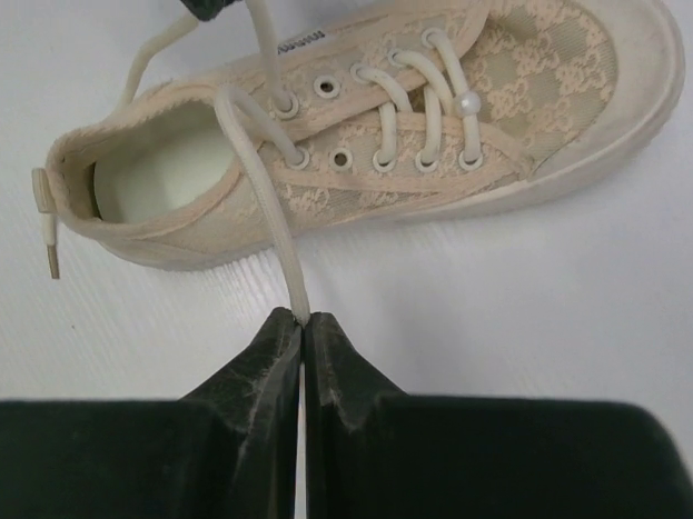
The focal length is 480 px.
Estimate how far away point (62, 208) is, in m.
0.161
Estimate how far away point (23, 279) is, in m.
0.261
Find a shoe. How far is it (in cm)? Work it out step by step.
Pixel: (444, 108)
Endpoints: (50, 150), (678, 93)
Size in the image = sqrt((678 - 50)**2 + (150 - 93)**2) = 631 px
True size ~ 21.8 cm
Depth = focal length * true size / size in the image = 480 * 21.8 / 631 = 16.6 cm
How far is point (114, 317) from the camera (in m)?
0.255
